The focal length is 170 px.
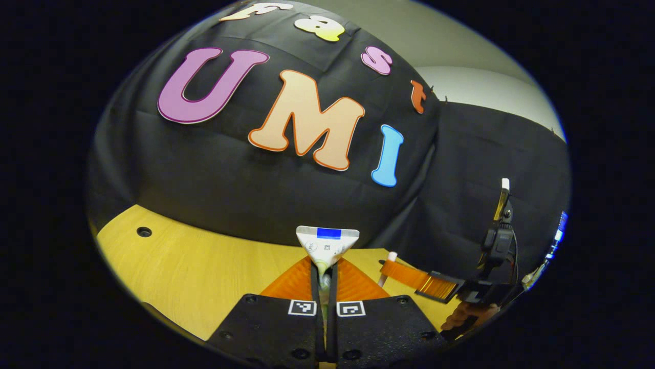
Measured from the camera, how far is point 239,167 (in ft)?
1.269

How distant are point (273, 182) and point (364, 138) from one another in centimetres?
36.2

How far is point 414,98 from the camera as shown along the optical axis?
25.77 inches

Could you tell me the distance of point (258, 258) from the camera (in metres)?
0.381

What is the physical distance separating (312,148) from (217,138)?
27.5 cm

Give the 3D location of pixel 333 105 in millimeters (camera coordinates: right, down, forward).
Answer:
(20, -306, 464)

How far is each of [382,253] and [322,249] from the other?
69.3 cm

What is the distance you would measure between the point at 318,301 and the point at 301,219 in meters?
0.460

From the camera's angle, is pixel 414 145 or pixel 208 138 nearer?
pixel 208 138

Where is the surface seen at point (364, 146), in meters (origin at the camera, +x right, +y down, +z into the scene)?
(0.134, -0.179, 0.567)

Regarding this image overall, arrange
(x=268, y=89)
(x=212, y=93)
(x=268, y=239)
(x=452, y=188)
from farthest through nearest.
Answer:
(x=452, y=188), (x=268, y=239), (x=268, y=89), (x=212, y=93)

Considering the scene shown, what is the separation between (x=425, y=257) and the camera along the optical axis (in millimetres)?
673

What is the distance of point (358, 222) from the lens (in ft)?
2.074

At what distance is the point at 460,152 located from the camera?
2.128ft

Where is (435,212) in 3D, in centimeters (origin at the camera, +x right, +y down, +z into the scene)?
(55.3, 13.3, 70.7)

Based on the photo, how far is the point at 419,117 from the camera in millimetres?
702

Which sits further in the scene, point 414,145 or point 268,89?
point 414,145

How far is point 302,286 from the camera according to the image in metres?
0.084

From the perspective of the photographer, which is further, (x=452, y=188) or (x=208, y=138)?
(x=452, y=188)

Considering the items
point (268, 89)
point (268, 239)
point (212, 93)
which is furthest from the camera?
point (268, 239)

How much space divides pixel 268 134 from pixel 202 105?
218 millimetres

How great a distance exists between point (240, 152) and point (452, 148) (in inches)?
38.82

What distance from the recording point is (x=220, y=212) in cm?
39.2
